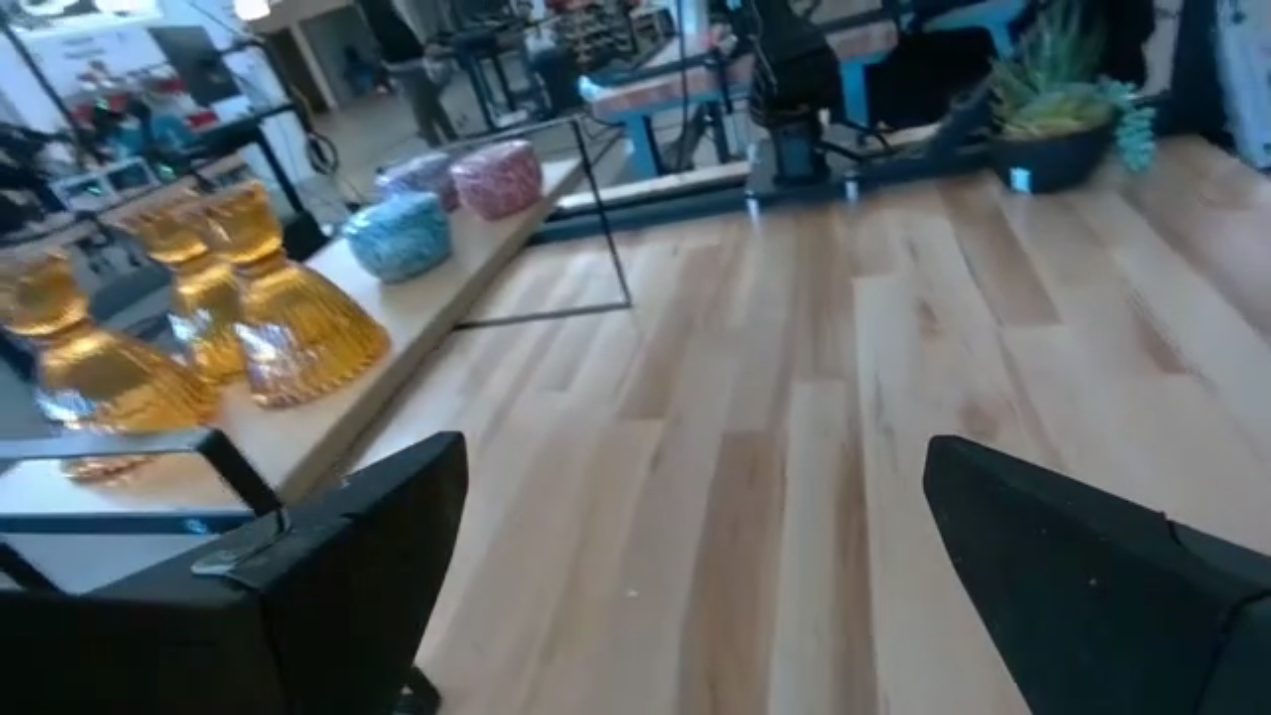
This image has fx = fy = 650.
whats closer to the camera the amber candle stick holder seen at column 310, row 338 or the pink holder seen at column 497, row 175
amber candle stick holder

how wide the pink holder seen at column 497, row 175 is? In mm, please. Digits only.
59

How wide is the pale blue patterned holder seen at column 394, row 231 from the gripper's point of view? In mm, please. Digits only.
61

